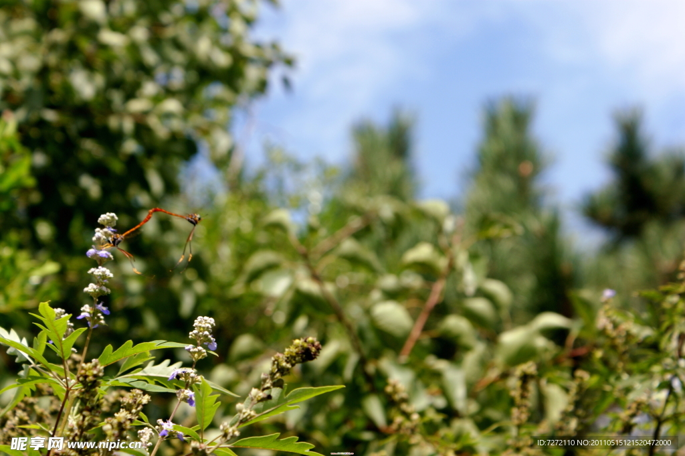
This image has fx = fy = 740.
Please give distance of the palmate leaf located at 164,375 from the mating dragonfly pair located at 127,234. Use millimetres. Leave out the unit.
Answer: 101
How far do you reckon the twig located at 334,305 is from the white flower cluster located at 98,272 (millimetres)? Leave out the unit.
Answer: 564
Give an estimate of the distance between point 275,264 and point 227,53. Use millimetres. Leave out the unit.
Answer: 561
